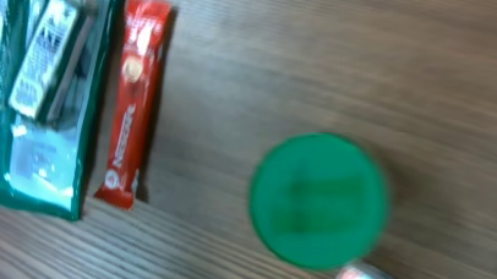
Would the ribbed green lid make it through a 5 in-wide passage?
Yes

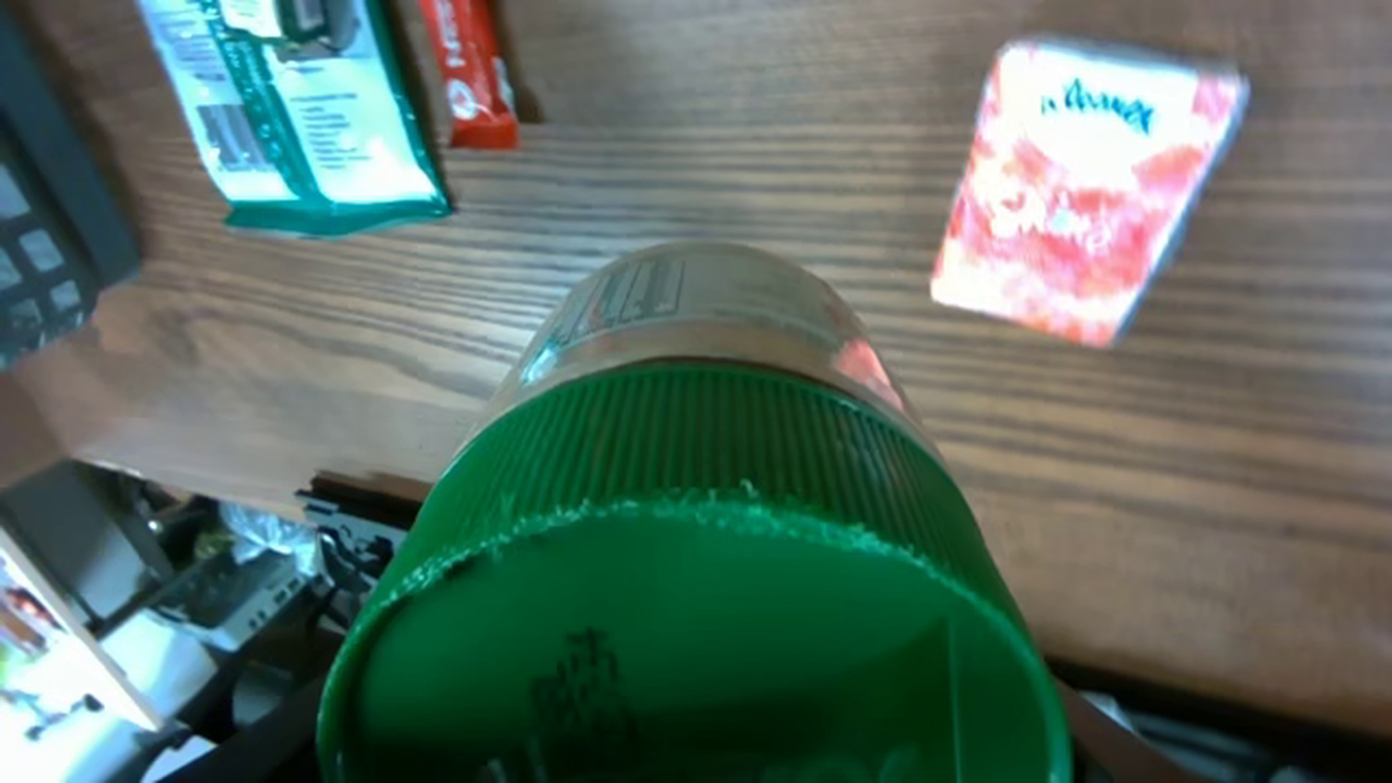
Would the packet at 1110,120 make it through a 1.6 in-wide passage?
No

